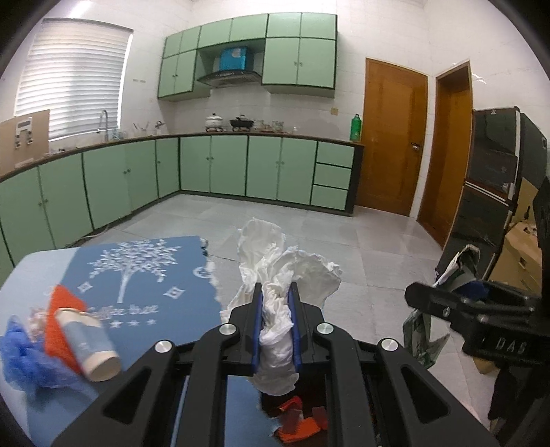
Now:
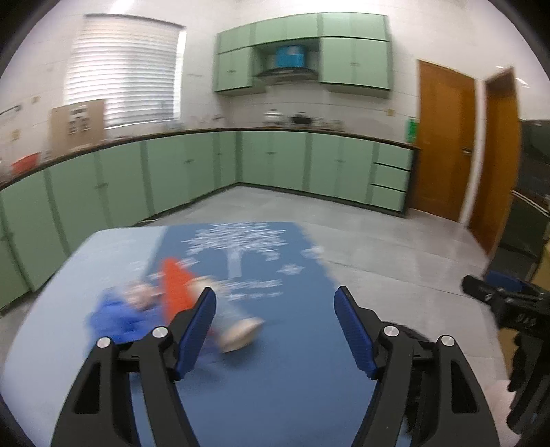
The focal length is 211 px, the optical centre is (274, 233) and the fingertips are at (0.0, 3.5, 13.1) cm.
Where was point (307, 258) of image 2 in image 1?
[199, 278]
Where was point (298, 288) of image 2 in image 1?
[176, 314]
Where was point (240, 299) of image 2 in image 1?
[116, 328]
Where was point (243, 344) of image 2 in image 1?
[107, 376]
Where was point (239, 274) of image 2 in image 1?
[121, 300]
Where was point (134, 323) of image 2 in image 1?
[26, 349]
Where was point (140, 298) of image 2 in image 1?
[40, 325]
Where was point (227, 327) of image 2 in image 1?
[84, 360]
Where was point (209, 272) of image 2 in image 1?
[98, 298]
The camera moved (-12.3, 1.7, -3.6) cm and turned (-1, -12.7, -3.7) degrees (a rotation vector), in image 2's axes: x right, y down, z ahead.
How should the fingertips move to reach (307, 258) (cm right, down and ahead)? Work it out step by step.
Same point in image 1: (199, 278)
Lens distortion: too large to triangulate
Depth by eye ~ 39.1 cm
Right of the camera = (x - centre x) * depth / focal length = (307 - 274) * 39.1 / 211 = 6.1 cm
Down from the camera = (y - centre y) * depth / focal length = (258 - 233) * 39.1 / 211 = 4.6 cm
From the fingertips = (right, down, depth) - fingertips = (6.1, 4.6, 39.1) - (0.0, 3.5, 13.1) = (6.1, 1.1, 26.0) cm
Between the fingers? no
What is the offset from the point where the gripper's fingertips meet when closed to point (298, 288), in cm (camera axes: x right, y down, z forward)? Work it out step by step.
Same point in image 1: (176, 314)
Lens distortion: too large to triangulate
Depth by eye ~ 31.9 cm
Right of the camera ~ 3.8 cm
Down from the camera ~ 8.4 cm
From the fingertips = (right, down, depth) - fingertips = (3.8, 8.4, 31.9) - (0.0, 3.5, 13.1) = (3.8, 4.9, 18.8) cm
Between the fingers? no
